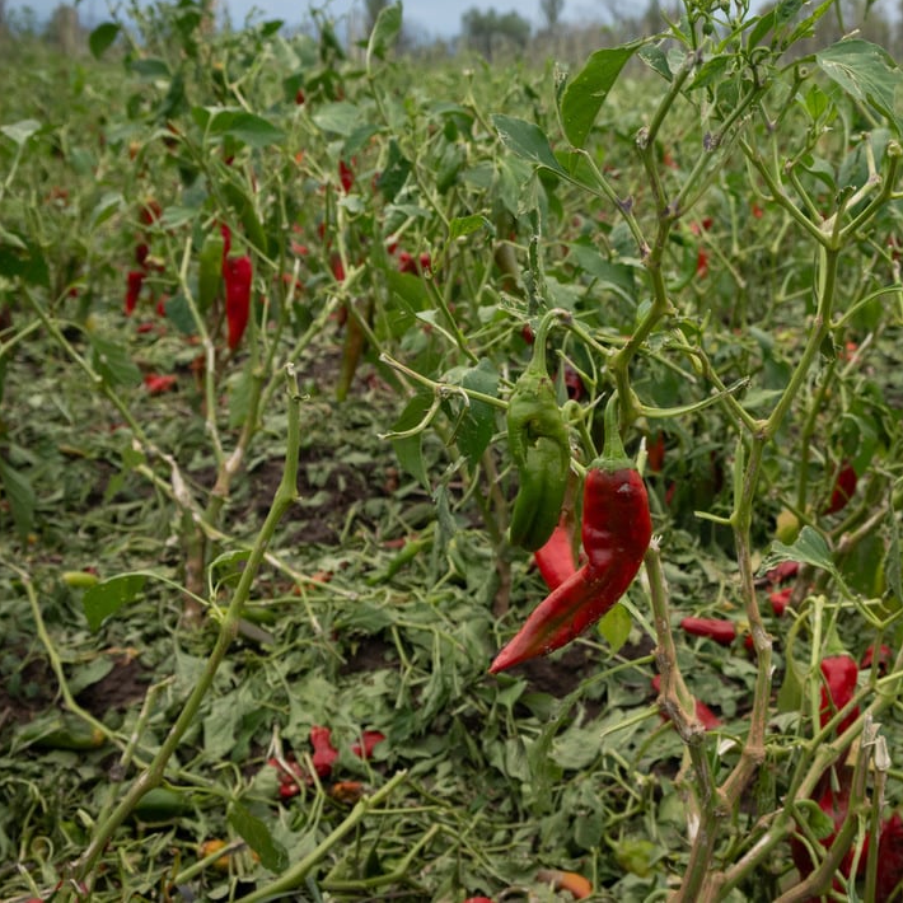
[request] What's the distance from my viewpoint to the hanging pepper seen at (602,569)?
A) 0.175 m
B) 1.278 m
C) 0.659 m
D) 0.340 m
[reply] C
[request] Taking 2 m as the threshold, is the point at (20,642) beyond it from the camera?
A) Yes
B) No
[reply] B
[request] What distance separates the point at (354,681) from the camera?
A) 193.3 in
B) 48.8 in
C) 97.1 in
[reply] B
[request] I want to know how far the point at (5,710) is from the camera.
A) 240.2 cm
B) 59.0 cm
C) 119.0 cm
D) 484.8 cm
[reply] C
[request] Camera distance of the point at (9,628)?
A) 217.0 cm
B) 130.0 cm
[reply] B
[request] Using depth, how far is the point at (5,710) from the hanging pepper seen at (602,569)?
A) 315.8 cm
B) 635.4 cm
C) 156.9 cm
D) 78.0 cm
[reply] D
